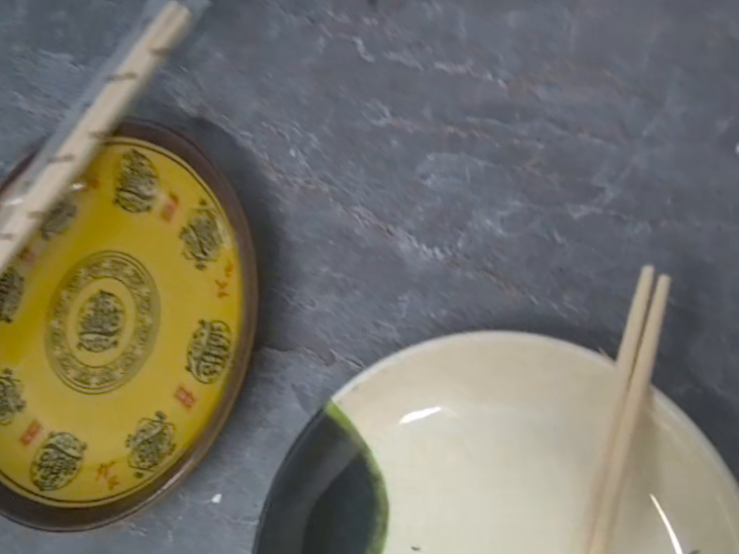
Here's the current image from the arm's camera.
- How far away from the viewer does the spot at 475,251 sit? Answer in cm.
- 24 cm
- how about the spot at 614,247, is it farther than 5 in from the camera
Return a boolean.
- true
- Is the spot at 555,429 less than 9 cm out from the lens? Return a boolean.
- false
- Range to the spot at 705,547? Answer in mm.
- 180 mm
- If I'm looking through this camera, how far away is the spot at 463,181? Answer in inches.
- 10 in
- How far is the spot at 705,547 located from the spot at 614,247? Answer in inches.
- 4 in
